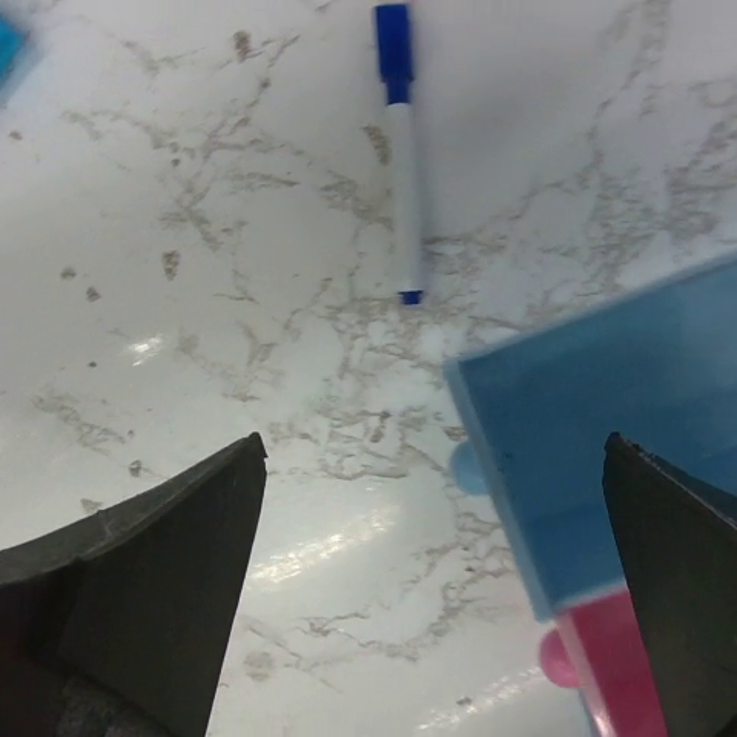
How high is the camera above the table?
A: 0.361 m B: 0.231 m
B: 0.231 m

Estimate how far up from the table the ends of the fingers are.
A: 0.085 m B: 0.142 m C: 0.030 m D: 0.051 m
A: 0.085 m

